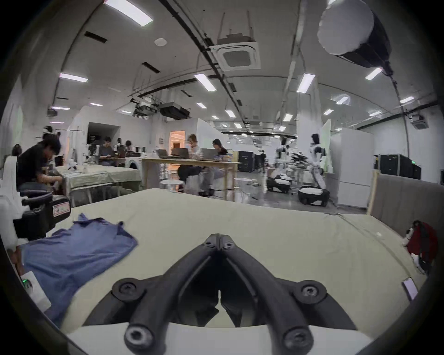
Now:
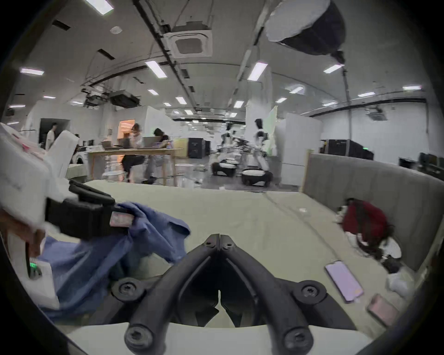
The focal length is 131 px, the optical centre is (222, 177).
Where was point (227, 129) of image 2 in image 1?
[282, 144]
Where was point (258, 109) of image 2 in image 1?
[308, 122]
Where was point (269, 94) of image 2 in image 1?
[317, 107]
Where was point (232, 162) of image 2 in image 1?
[285, 178]
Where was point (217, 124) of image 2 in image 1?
[265, 138]
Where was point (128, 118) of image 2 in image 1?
[179, 129]
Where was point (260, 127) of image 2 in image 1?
[317, 142]
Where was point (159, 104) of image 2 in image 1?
[208, 117]
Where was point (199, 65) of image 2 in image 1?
[245, 78]
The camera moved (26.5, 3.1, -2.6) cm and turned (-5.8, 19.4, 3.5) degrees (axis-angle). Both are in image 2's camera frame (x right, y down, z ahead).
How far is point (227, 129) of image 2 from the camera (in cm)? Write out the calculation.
Same point in image 1: (282, 144)
Lens distortion: too large to triangulate
Depth ≈ 360.2 cm
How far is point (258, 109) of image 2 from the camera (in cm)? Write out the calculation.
Same point in image 1: (308, 122)
Lens distortion: too large to triangulate
Depth ≈ 526.3 cm
